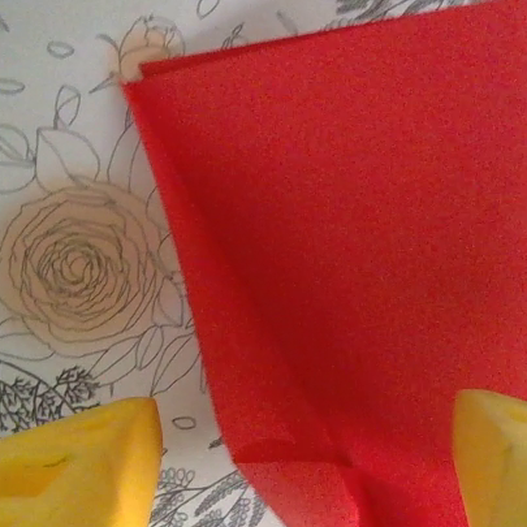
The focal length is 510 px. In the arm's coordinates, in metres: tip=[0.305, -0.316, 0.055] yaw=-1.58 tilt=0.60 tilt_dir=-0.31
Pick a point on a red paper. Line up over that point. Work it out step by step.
Red paper: pixel (346, 172)
Spot straight below the gripper: (276, 386)
Gap right in the picture ≈ 0.017 m
Gap up in the picture ≈ 0.054 m
Picture right, in the arm's axes = (cos(yaw), sin(yaw)) = (cos(-1.58), sin(-1.58)) = (-0.009, -1.000)
Picture up, in the arm's axes = (-sin(yaw), cos(yaw)) = (1.000, -0.009)
Move = gap right · picture right + gap up · picture up = 0.017 · (-0.009, -1.000) + 0.054 · (1.000, -0.009) = (0.054, -0.017) m
Goal = tip + move = (0.305, -0.316) + (0.054, -0.017) = (0.359, -0.333) m
Length of the move = √(0.054² + (-0.017)²) = 0.057 m
Already lined up (within 0.02 m)? 0.057 ≥ 0.02, so no
